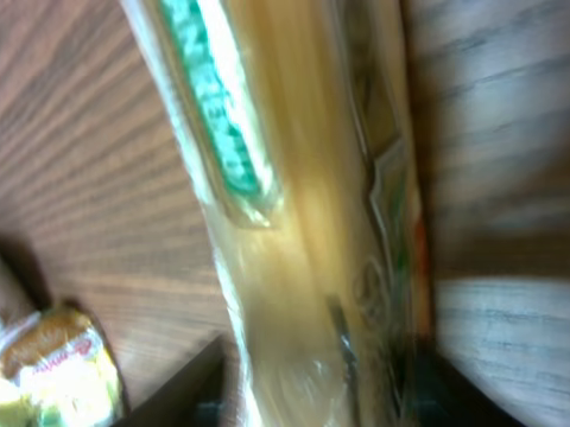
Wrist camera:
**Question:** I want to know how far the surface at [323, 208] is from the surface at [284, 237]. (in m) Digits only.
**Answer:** 0.010

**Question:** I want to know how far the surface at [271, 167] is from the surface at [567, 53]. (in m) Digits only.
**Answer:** 0.062

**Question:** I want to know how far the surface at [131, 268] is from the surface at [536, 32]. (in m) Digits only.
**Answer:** 0.186

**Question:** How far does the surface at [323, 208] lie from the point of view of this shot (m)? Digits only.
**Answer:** 0.076

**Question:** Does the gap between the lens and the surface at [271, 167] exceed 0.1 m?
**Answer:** no

